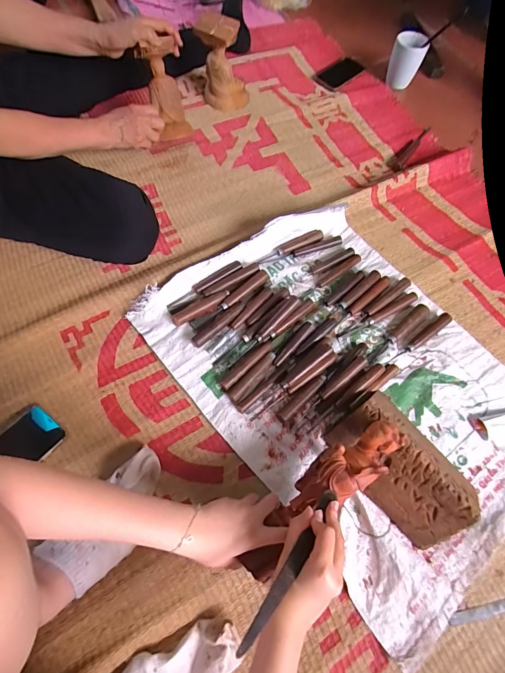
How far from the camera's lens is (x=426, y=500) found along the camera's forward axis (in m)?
0.497

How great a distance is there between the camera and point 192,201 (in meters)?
0.772

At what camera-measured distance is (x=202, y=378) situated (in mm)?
599

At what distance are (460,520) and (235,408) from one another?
1.156 feet

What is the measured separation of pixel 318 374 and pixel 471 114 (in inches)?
35.94

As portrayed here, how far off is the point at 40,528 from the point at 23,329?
405 millimetres

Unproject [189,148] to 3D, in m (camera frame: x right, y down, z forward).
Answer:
(-0.149, -0.448, 0.830)

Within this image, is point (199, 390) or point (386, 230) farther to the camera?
point (386, 230)

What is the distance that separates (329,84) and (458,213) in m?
0.538

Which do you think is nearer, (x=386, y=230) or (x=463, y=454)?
(x=463, y=454)

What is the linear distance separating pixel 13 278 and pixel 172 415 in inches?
15.83

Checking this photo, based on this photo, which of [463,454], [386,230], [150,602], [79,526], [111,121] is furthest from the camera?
[386,230]

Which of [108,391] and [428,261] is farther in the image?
[428,261]

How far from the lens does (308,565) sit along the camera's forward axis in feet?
1.188

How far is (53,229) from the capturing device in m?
0.622

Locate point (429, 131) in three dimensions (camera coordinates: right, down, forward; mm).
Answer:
(455, -529, 898)

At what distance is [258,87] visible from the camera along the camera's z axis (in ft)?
3.102

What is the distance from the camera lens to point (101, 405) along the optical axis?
1.885ft

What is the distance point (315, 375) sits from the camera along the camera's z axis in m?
0.602

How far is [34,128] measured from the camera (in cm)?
56.8

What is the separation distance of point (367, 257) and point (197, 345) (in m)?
0.395

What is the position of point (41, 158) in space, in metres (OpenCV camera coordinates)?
(-0.368, -0.310, 0.607)

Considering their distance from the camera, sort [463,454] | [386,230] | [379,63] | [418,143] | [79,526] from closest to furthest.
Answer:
[79,526] → [463,454] → [386,230] → [418,143] → [379,63]
